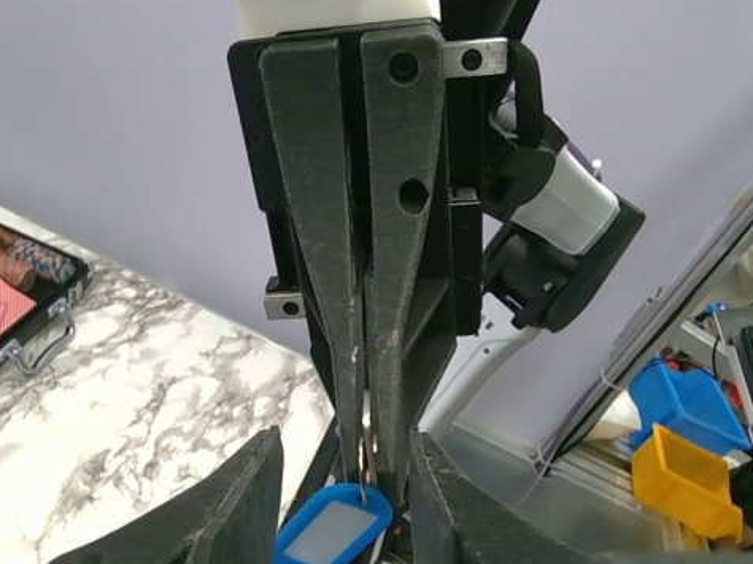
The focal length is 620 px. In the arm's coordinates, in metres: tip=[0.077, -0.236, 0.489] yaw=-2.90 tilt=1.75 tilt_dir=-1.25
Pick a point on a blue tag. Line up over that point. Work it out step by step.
Blue tag: pixel (332, 528)
Spot straight below the gripper: (318, 493)
Offset right in the image: about 0.006 m
Offset up in the image: about -0.005 m
Image right, in the arm's axes = (cos(yaw), sin(yaw)) = (cos(-2.90), sin(-2.90)) = (-0.971, -0.239)
Image up, in the arm's axes = (-sin(yaw), cos(yaw)) = (0.239, -0.971)
Move = offset right * image right + offset up * image up = 0.006 * (-0.971, -0.239) + (-0.005) * (0.239, -0.971) = (-0.007, 0.003) m
New position = tip + move = (0.077, -0.236) + (-0.007, 0.003) = (0.070, -0.233) m
Length of the move = sqrt((-0.007)^2 + 0.003^2) = 0.008 m
Lined up before moving (within 0.02 m)? 0.008 < 0.02, so yes
